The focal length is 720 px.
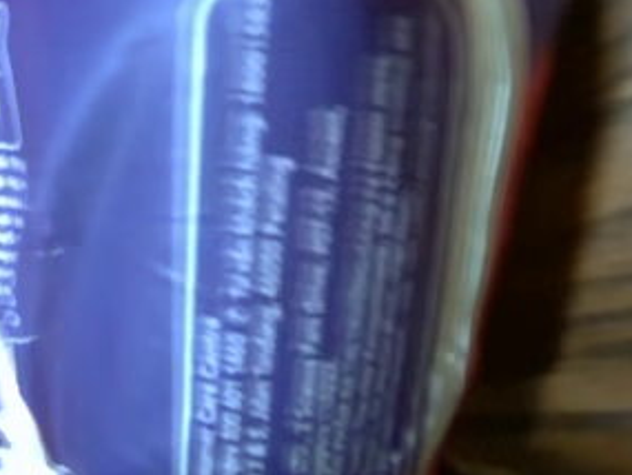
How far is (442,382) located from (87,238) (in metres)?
0.033

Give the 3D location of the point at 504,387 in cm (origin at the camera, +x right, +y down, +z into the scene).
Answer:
(2.4, 1.9, 9.6)

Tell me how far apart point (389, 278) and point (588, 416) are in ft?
0.156

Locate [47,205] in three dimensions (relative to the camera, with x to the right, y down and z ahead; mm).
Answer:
(-24, -3, 62)

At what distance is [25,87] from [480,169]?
3.8cm

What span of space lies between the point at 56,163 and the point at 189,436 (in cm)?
2.5

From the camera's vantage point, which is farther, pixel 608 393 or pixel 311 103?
pixel 608 393

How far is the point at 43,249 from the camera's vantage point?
6.4 cm

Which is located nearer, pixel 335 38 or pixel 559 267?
pixel 335 38

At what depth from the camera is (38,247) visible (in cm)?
6.4

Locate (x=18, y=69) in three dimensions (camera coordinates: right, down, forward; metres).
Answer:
(-0.025, -0.014, 0.059)

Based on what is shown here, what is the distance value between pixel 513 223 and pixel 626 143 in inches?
0.64

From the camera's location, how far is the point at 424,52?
5.0 centimetres

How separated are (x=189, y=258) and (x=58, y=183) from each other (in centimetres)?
1.5

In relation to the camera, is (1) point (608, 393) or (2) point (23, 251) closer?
(2) point (23, 251)

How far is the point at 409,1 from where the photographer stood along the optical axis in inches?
1.92

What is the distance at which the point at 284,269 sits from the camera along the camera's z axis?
0.174 ft

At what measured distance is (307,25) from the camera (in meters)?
0.047

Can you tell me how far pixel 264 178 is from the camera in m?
0.051

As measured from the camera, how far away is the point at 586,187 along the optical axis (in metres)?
0.082

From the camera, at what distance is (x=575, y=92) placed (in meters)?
0.080
